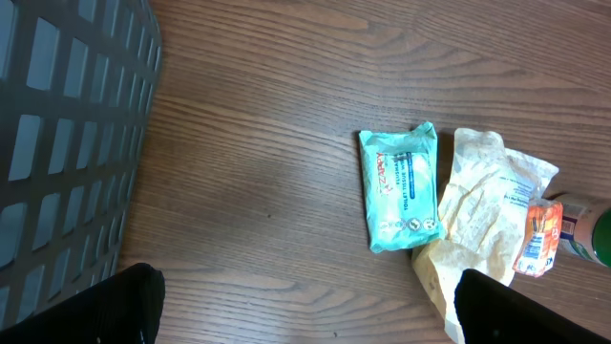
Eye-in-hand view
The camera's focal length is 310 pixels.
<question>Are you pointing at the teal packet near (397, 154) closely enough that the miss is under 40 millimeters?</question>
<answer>No</answer>
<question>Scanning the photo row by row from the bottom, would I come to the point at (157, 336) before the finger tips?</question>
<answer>Yes</answer>
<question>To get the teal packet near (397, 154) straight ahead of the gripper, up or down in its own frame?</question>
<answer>Down</answer>
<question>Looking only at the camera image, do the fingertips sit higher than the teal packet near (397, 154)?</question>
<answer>No</answer>
